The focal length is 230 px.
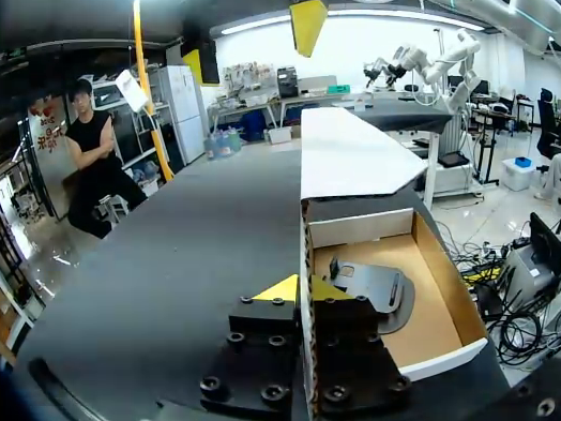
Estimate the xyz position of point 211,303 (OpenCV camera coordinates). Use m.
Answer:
(-0.082, 0.109, 0.241)

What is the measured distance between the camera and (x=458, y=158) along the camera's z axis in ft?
4.494

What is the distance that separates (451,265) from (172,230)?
0.439 m

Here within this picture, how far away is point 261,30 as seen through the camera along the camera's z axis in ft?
12.152

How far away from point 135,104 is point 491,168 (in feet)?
10.924

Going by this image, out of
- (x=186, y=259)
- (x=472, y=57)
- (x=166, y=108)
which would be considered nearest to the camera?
(x=186, y=259)

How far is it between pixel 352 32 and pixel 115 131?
4.636 metres

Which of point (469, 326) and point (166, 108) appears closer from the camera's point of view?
point (469, 326)

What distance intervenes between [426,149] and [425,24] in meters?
4.060

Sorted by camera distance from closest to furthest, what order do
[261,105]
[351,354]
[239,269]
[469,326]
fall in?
[351,354] < [469,326] < [239,269] < [261,105]

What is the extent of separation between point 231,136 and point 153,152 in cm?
140.0

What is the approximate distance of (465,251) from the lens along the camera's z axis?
1041 mm

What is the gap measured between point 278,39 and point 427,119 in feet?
13.729

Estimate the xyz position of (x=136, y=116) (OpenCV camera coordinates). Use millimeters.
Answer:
(-2418, -1470, 2935)

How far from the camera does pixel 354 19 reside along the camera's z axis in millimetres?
3214

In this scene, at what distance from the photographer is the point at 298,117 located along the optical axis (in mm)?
4217

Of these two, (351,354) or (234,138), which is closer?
(351,354)

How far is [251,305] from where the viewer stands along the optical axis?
0.084m

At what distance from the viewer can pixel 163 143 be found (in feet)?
11.062

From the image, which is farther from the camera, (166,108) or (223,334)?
(166,108)

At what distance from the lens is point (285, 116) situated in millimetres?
4270

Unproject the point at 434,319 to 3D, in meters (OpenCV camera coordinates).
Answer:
(0.129, 0.099, 0.146)

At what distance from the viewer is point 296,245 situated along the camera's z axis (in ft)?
1.002
